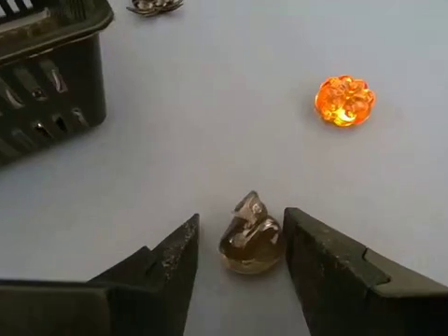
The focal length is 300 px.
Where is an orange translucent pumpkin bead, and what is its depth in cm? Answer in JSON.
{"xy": [343, 99], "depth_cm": 12.0}
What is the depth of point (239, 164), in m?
0.11
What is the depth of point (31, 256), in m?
0.10
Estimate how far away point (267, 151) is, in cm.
11.7
